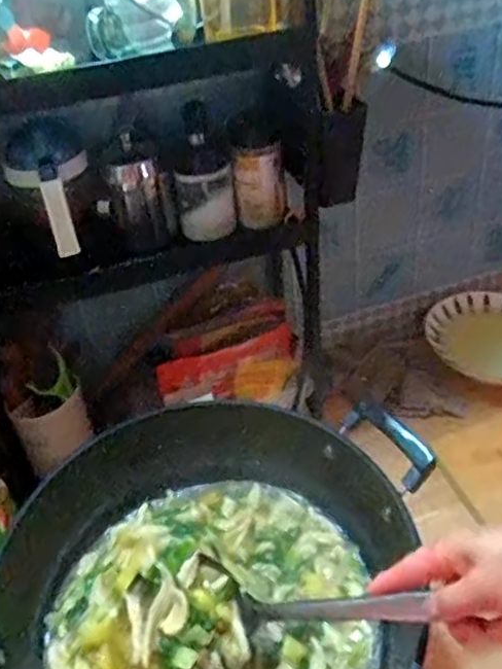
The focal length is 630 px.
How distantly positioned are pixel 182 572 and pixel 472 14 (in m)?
0.751

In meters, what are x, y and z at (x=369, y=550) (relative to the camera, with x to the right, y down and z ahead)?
(0.114, 0.204, 0.638)

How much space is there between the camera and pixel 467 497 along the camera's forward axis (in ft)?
2.802

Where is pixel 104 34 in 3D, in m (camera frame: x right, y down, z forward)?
(-0.136, -0.279, 0.555)

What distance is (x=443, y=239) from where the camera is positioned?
1.064m

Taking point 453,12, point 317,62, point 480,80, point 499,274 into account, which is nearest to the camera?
point 317,62

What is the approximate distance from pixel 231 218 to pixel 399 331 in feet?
1.421

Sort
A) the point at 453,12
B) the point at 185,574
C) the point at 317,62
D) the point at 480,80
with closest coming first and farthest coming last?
the point at 185,574 → the point at 317,62 → the point at 453,12 → the point at 480,80

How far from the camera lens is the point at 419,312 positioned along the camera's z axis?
106.8cm

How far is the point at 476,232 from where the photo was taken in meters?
1.072

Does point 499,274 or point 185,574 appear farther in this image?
point 499,274

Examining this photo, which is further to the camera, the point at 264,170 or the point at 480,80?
the point at 480,80

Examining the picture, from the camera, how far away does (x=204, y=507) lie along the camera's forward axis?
0.728m

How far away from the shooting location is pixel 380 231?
1048 mm

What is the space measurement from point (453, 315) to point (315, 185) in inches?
17.23

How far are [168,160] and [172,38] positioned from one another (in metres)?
0.143

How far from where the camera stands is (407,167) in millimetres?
935

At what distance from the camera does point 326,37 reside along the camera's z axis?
70.7cm

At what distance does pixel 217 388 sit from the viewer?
814 mm

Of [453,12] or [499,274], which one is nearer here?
[453,12]

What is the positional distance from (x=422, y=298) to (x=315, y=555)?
544 millimetres

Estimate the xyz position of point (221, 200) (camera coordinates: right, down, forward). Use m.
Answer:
(-0.034, -0.156, 0.712)

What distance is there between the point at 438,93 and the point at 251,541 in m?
0.592
